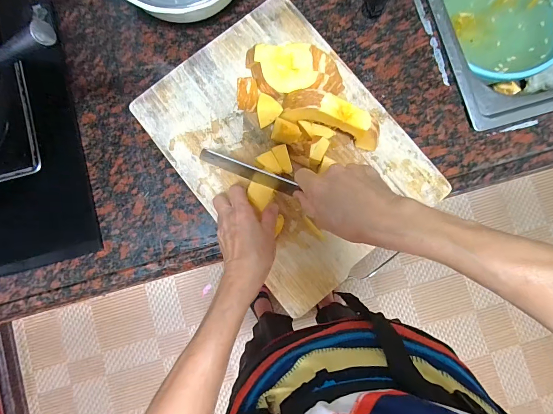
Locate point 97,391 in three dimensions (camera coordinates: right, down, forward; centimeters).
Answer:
(-69.2, 71.1, 118.9)

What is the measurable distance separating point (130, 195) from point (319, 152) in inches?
11.16

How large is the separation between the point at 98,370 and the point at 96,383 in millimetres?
49

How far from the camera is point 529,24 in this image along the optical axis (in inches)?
24.92

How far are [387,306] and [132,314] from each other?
98.5 centimetres

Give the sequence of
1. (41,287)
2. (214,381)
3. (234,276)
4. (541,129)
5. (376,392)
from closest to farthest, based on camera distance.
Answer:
(376,392) → (214,381) → (234,276) → (41,287) → (541,129)

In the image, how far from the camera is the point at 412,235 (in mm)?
273

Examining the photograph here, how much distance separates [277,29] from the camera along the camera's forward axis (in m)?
0.469

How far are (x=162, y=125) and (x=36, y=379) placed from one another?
1.298m

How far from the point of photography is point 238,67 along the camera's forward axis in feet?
1.522

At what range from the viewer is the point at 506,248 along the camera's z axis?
0.254 metres

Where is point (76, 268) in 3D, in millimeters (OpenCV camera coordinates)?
(-292, 90, 448)

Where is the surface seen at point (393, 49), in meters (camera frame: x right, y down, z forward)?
(0.178, -0.243, 0.501)

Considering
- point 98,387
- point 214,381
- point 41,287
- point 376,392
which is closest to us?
point 376,392

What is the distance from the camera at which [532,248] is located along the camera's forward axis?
9.93 inches

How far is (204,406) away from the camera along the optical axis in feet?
0.908

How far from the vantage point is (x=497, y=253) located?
25.3cm

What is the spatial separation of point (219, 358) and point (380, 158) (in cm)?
33.4

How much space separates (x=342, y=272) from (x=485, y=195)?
1.123m

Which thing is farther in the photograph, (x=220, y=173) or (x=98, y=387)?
(x=98, y=387)

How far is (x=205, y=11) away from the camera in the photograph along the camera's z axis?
47.5cm

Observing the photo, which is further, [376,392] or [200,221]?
[200,221]
